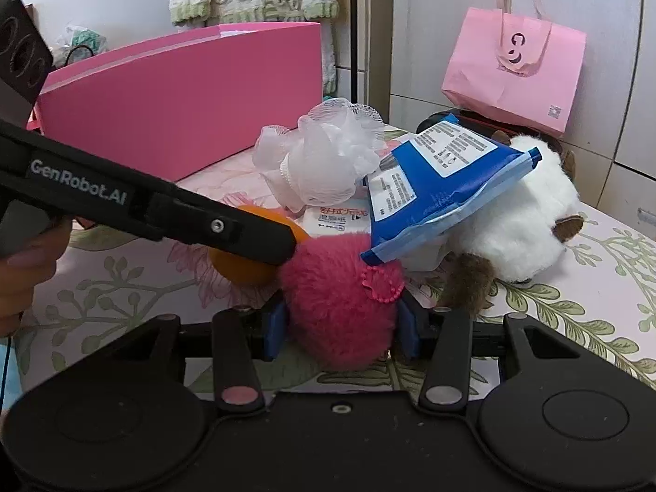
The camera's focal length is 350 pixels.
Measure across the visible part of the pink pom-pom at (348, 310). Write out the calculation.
Real span ~ 5.5 cm
Opposite edges: (332, 235), (361, 368)
Apparent span = sqrt((361 - 332)**2 + (368 - 235)**2) = 136 px
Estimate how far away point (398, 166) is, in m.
0.197
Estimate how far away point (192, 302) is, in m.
0.167
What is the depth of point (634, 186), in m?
0.665
